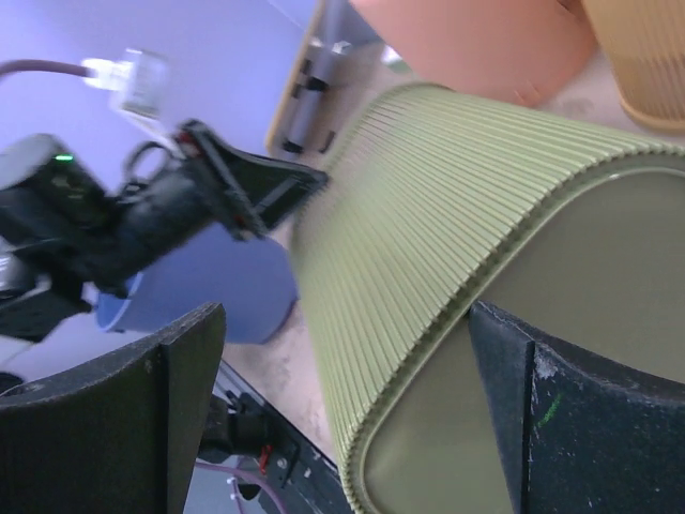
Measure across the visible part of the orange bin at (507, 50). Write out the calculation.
True span ≈ 21.9 cm
Opposite edges: (398, 53), (593, 53)
Apparent span = 593 - 398 = 195 px
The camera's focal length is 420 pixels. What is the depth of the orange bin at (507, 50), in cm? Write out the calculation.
Depth = focal length * true span / apparent span = 420 * 21.9 / 195 = 47.2 cm
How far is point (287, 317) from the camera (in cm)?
76.0
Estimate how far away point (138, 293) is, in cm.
55.7
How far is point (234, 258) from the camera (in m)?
0.652
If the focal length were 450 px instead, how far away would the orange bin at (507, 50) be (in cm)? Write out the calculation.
Depth = focal length * true span / apparent span = 450 * 21.9 / 195 = 50.5 cm
